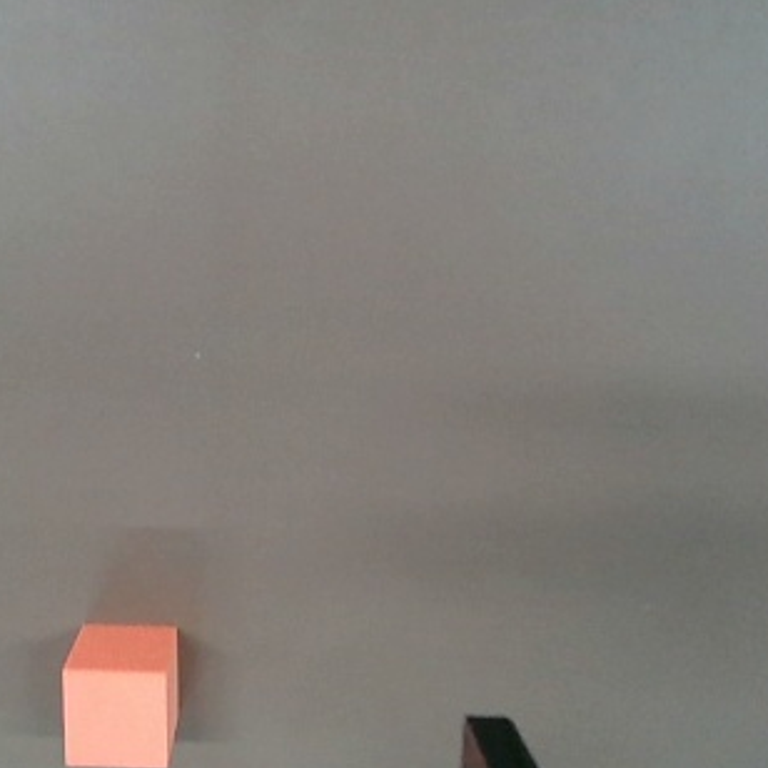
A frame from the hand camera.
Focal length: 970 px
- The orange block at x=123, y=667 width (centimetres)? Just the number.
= 7
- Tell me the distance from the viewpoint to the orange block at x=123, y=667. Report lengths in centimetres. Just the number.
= 57
